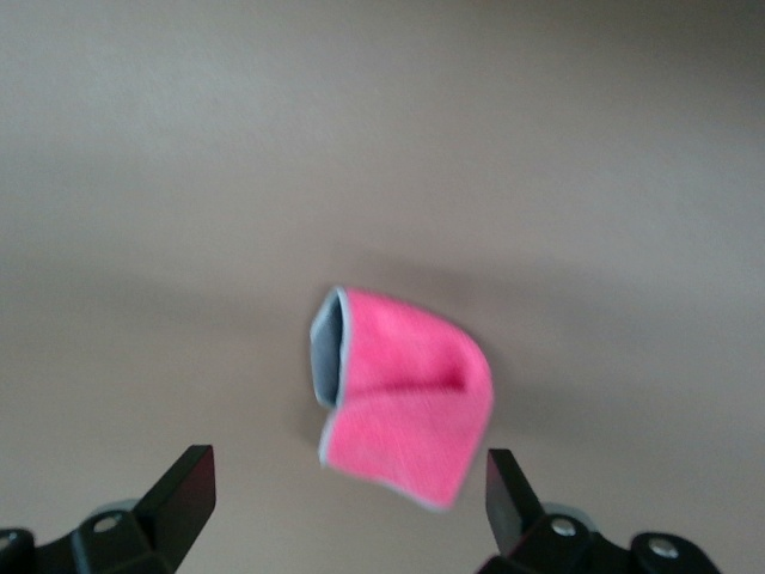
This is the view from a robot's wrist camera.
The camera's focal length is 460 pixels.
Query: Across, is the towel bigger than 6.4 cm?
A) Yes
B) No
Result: A
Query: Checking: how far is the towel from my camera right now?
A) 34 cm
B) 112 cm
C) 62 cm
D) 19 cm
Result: A
